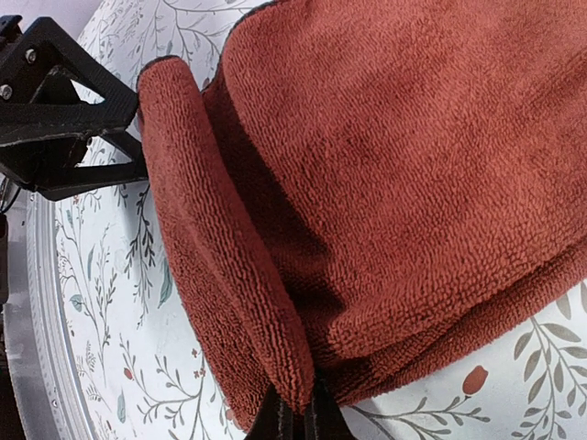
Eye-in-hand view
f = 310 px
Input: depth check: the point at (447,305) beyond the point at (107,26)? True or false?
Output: false
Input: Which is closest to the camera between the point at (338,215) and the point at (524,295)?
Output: the point at (524,295)
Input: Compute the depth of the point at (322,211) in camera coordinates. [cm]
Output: ~9.9 centimeters
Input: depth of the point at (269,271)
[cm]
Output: ~8.6 centimeters
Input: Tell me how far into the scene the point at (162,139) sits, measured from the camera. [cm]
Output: ~9.9 centimeters
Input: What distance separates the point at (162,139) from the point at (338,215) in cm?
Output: ~6.5 centimeters
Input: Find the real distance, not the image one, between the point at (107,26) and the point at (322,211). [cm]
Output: ~40.1 centimeters
